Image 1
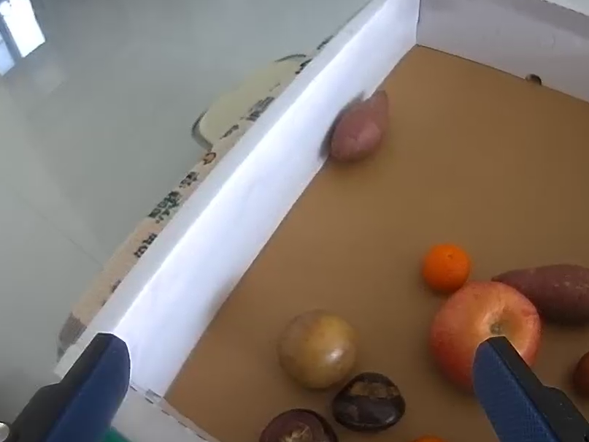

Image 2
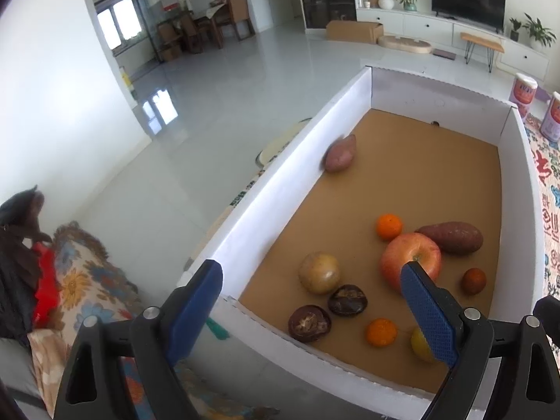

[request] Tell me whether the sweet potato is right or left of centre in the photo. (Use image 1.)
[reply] Right.
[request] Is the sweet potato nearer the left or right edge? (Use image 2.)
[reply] Right.
